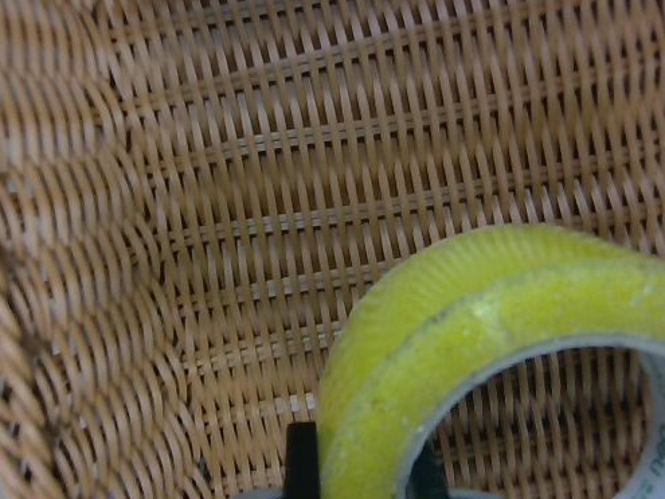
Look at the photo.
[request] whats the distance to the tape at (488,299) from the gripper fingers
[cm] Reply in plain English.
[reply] Straight-line range from the fingertips to the tape at (488,299): 6.1 cm.
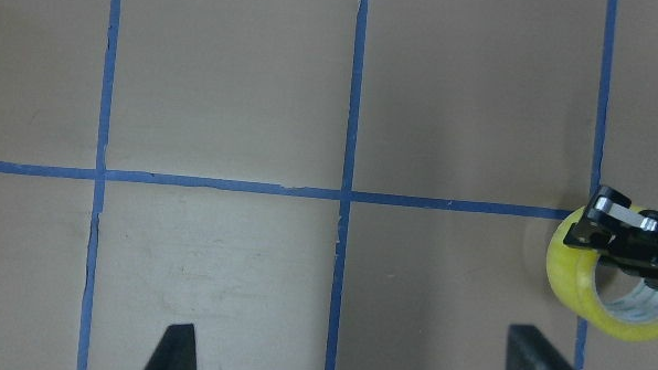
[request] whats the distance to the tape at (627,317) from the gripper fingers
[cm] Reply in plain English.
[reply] Straight-line range from the fingertips to the tape at (627,317): 37.3 cm.
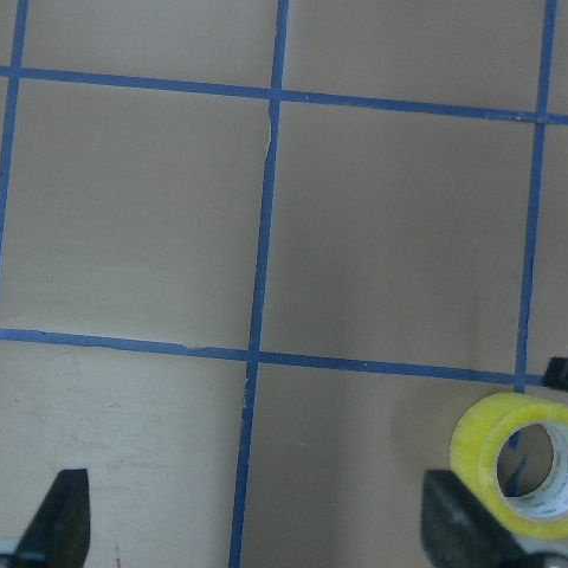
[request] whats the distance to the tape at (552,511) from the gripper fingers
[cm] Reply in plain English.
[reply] Straight-line range from the fingertips to the tape at (552,511): 42.4 cm.
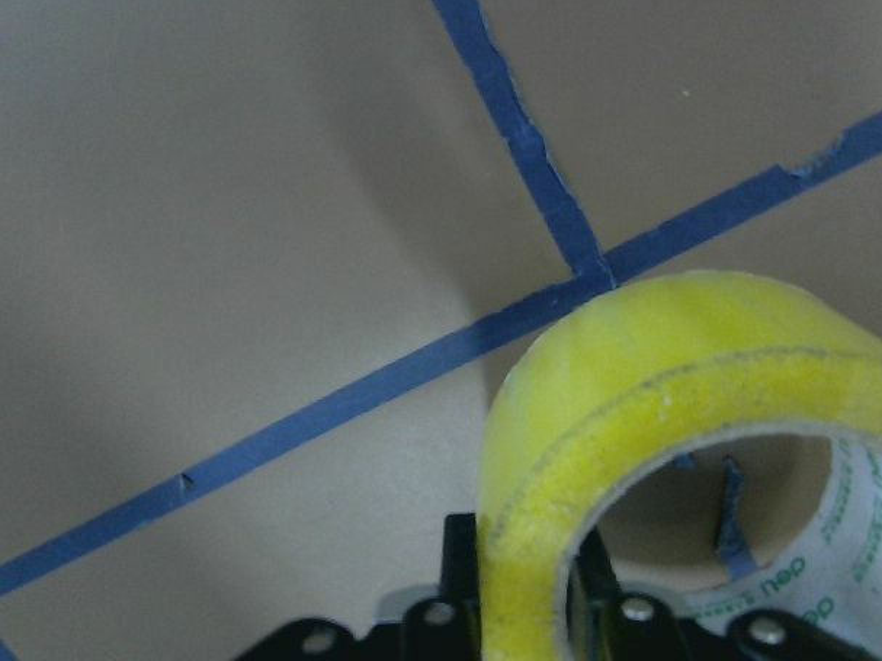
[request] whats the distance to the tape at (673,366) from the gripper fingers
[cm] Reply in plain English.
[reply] Straight-line range from the fingertips to the tape at (673,366): 6.6 cm.
